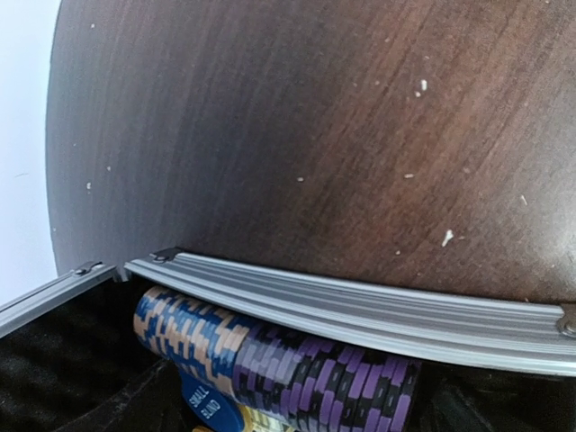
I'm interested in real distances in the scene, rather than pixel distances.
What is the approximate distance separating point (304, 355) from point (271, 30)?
116mm

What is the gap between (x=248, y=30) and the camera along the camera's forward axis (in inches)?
4.09

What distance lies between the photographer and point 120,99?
0.165 metres

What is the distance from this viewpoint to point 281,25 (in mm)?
97

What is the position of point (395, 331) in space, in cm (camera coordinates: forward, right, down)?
(7.5, 2.7, 2.9)

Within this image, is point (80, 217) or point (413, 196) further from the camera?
point (80, 217)

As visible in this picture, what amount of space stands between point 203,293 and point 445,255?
0.087 m

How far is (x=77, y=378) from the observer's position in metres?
0.121

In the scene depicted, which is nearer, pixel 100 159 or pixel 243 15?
pixel 243 15

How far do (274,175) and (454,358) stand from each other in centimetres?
8.9

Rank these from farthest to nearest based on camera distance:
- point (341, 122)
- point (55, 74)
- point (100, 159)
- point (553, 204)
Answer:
point (55, 74), point (100, 159), point (341, 122), point (553, 204)

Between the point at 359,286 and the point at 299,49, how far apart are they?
88mm

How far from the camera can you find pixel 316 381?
0.271 ft

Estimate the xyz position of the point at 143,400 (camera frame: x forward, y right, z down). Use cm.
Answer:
(6.9, -4.3, 5.0)

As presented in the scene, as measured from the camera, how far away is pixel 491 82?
6.8 centimetres

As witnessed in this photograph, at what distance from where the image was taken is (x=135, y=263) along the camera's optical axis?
14.0 centimetres

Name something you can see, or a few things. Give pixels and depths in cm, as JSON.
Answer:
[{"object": "blue button", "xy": [207, 405], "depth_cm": 13.8}]

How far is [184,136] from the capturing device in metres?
0.139
